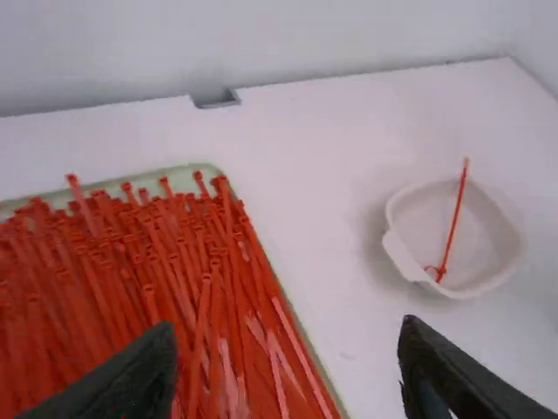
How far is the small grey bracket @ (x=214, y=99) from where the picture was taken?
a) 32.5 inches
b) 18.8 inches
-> b)
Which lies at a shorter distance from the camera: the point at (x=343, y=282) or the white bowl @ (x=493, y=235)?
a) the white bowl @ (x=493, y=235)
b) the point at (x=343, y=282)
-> b)
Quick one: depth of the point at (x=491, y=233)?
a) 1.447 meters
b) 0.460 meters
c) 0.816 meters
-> b)
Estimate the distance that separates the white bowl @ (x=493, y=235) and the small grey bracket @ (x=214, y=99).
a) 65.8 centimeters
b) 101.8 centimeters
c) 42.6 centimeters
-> c)
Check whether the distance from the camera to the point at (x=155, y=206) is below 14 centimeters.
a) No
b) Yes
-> a)
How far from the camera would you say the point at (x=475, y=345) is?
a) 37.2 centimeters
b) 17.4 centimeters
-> a)
